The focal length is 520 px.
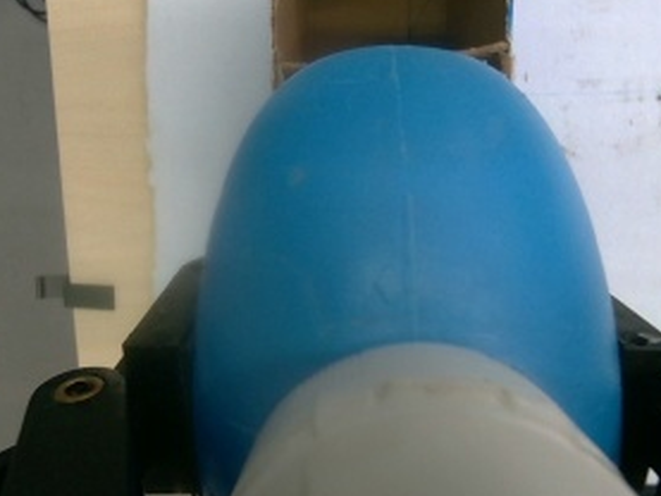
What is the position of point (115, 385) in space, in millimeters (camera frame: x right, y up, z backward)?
(-29, -19, -70)

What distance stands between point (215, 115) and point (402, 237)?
34.8 cm

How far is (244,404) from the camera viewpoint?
0.228ft

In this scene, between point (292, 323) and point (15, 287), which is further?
point (15, 287)

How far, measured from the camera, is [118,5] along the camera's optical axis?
39.5cm

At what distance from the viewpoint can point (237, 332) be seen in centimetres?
7.2

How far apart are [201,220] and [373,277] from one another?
13.78 inches

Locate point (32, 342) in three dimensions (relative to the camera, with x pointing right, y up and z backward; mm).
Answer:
(-661, -209, -1131)

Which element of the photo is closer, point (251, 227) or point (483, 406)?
point (483, 406)

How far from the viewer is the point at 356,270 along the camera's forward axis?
69 mm

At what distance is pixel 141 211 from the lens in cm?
41.5

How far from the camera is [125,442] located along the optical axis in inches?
2.35

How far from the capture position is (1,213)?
1093 mm

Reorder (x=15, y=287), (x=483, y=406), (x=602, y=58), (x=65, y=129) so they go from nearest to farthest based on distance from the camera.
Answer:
(x=483, y=406) → (x=602, y=58) → (x=65, y=129) → (x=15, y=287)

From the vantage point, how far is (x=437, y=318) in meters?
0.067

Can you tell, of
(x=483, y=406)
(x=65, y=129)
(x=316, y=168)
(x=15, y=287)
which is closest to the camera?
(x=483, y=406)

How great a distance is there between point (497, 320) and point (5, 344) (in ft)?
4.322

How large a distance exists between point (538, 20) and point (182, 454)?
1.256 ft

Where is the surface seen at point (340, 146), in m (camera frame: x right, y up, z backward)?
(0.001, 0.015, -0.076)

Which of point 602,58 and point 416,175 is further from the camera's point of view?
point 602,58

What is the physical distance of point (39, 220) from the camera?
108.8 centimetres

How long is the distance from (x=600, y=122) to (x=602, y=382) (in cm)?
35.2
